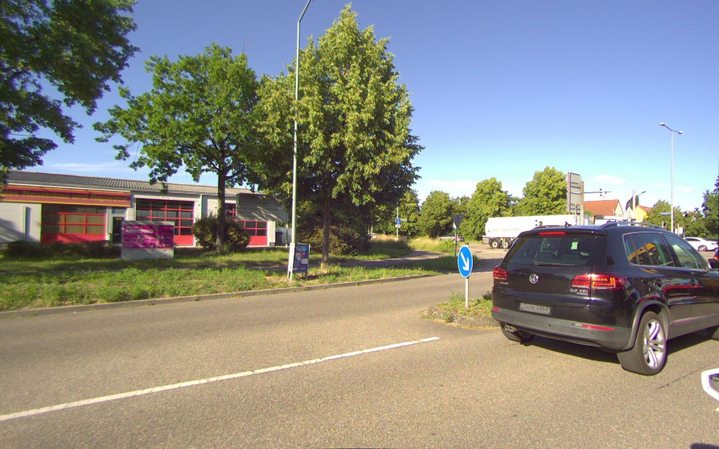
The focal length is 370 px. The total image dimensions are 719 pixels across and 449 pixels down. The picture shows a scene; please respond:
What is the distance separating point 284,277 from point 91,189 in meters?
21.6

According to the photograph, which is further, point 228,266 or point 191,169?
point 191,169

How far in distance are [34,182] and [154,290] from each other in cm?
2196

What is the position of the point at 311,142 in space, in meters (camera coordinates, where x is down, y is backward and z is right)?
(-2.63, -11.89, -1.62)

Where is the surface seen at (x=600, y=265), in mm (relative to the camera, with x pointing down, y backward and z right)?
(407, -4034, 2602)

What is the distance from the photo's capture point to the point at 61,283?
889cm

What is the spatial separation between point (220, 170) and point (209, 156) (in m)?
1.04

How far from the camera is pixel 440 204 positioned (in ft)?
259

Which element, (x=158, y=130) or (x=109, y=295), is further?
(x=158, y=130)

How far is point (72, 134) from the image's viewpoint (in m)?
10.3

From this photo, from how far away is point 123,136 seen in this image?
659 inches

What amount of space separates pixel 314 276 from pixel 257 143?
4.52m

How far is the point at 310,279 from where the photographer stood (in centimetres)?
1186

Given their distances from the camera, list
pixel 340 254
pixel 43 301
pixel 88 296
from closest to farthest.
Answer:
pixel 43 301 < pixel 88 296 < pixel 340 254

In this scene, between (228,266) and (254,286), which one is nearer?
(254,286)

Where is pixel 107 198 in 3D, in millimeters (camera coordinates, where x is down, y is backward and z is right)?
(-1970, -26039, -17968)

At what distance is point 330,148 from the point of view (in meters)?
12.2

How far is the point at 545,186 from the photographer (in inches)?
2377

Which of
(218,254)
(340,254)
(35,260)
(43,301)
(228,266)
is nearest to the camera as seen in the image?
(43,301)

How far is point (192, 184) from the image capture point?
113 ft

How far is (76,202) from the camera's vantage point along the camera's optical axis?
25309mm

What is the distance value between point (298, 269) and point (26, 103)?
7.75 meters

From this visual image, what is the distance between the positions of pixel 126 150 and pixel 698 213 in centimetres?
8887
